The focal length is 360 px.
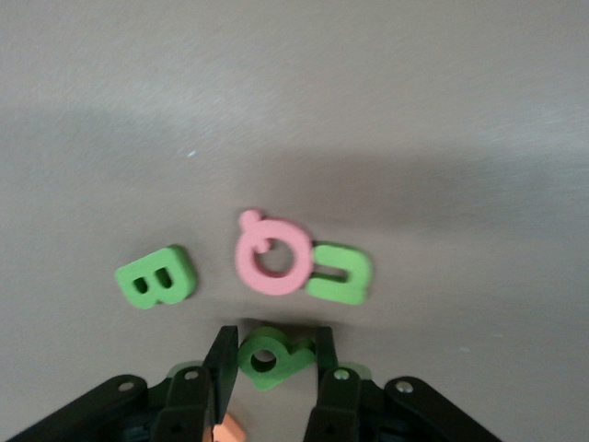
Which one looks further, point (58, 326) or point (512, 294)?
point (58, 326)

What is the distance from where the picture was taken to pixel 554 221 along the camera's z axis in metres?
0.142

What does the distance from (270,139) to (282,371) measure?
99 millimetres

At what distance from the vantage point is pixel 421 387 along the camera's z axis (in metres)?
0.109

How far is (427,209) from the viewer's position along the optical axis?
0.478 ft

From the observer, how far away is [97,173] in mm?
157

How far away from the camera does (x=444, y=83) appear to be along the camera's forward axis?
13.5cm

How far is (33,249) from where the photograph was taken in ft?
0.552

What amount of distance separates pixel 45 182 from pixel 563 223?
0.223 m

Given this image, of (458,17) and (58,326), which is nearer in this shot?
(458,17)

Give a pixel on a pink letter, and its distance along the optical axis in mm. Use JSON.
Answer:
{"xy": [271, 261], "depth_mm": 156}

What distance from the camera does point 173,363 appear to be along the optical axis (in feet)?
0.569

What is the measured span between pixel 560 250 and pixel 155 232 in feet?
0.565

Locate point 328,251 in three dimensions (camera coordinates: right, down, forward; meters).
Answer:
(0.013, 0.011, 0.147)

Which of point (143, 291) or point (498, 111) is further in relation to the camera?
point (143, 291)

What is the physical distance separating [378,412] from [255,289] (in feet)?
0.246

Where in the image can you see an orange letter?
(228,427)

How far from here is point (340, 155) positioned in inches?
5.70

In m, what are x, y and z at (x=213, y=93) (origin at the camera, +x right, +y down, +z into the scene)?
(-0.034, -0.054, 0.145)
